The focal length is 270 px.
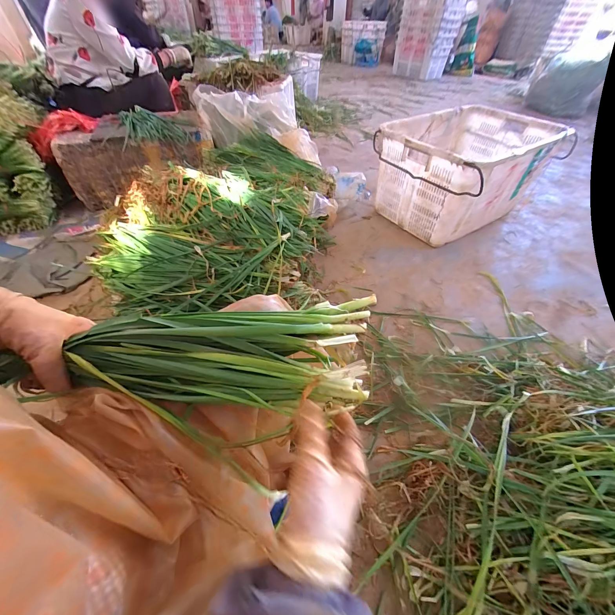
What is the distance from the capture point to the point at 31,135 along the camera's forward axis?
1110mm

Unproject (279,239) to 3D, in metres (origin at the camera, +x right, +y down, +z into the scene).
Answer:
(-0.071, -0.176, 0.706)

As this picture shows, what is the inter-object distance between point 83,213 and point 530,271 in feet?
6.35

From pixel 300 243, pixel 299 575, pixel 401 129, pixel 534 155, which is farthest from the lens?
pixel 401 129

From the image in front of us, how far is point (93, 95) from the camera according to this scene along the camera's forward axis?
1.30 metres

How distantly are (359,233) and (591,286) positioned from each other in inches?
34.54

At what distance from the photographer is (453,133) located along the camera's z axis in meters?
1.47

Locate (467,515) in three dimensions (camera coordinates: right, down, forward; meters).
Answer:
(0.306, 0.397, 0.524)

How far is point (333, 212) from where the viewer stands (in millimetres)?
1198

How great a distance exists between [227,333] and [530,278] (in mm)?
1209

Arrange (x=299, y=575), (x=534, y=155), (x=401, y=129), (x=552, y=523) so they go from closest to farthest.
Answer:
(x=299, y=575) < (x=552, y=523) < (x=534, y=155) < (x=401, y=129)

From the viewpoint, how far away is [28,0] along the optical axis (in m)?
1.35

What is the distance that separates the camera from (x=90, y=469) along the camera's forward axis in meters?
0.20

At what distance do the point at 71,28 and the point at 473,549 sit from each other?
2183 millimetres

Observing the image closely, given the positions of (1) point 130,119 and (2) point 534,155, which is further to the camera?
(1) point 130,119

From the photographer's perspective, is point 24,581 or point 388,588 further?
point 388,588

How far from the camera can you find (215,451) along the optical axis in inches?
11.73

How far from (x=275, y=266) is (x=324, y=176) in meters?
0.66

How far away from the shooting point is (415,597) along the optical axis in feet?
1.51

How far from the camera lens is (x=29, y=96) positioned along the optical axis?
4.137 ft

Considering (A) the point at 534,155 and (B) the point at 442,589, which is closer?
(B) the point at 442,589

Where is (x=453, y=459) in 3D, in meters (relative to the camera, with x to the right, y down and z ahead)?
(0.302, 0.315, 0.567)

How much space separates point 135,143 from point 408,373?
1375 millimetres
